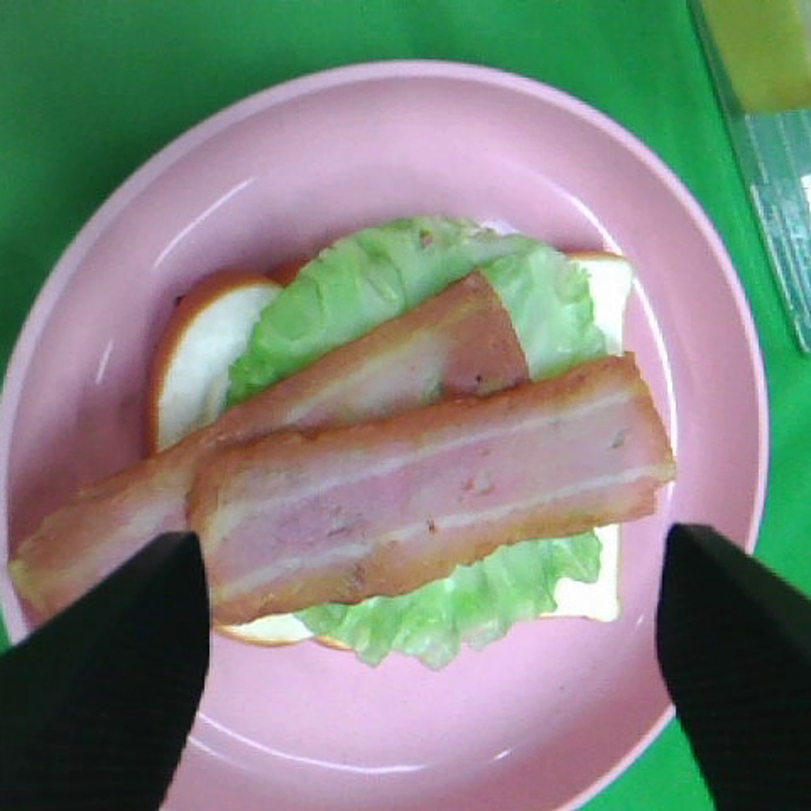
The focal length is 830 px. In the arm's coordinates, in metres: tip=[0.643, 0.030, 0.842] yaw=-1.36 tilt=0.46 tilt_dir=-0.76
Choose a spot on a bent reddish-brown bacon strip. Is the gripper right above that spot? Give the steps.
Bent reddish-brown bacon strip: pixel (353, 514)
Where the gripper would land: (295, 470)
Offset right in the picture ≈ 0.015 m
Offset up in the picture ≈ -0.011 m
Picture right, in the arm's axes = (cos(yaw), sin(yaw)) = (cos(-1.36), sin(-1.36)) = (0.209, -0.978)
Picture up, in the arm's axes = (-sin(yaw), cos(yaw)) = (0.978, 0.209)
Move = offset right * picture right + offset up * picture up = 0.015 * (0.209, -0.978) + (-0.011) * (0.978, 0.209) = (-0.008, -0.017) m
Goal = tip + move = (0.643, 0.030) + (-0.008, -0.017) = (0.635, 0.013) m
Distance to move = sqrt((-0.008)^2 + (-0.017)^2) = 0.019 m
Lined up (within 0.02 m)? 0.019 < 0.02, so yes
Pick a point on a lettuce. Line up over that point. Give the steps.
Lettuce: pixel (384, 269)
Where the gripper would land: (295, 470)
Offset right in the picture ≈ 0.024 m
Offset up in the picture ≈ 0.047 m
Picture right, in the arm's axes = (cos(yaw), sin(yaw)) = (cos(-1.36), sin(-1.36)) = (0.209, -0.978)
Picture up, in the arm's axes = (-sin(yaw), cos(yaw)) = (0.978, 0.209)
Move = offset right * picture right + offset up * picture up = 0.024 * (0.209, -0.978) + 0.047 * (0.978, 0.209) = (0.051, -0.014) m
Goal = tip + move = (0.643, 0.030) + (0.051, -0.014) = (0.694, 0.016) m
Distance to move = sqrt(0.051^2 + (-0.014)^2) = 0.053 m
Lined up before the move (within 0.02 m)? 0.053 >= 0.02, so no
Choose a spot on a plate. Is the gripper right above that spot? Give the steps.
Plate: pixel (538, 718)
Where the gripper would land: (295, 470)
Offset right in the picture ≈ 0.081 m
Offset up in the picture ≈ -0.087 m
Picture right, in the arm's axes = (cos(yaw), sin(yaw)) = (cos(-1.36), sin(-1.36)) = (0.209, -0.978)
Picture up, in the arm's axes = (-sin(yaw), cos(yaw)) = (0.978, 0.209)
Move = offset right * picture right + offset up * picture up = 0.081 * (0.209, -0.978) + (-0.087) * (0.978, 0.209) = (-0.068, -0.097) m
Goal = tip + move = (0.643, 0.030) + (-0.068, -0.097) = (0.575, -0.067) m
Distance to move = sqrt((-0.068)^2 + (-0.097)^2) = 0.118 m
Lined up (within 0.02 m)? 0.118 >= 0.02, so no
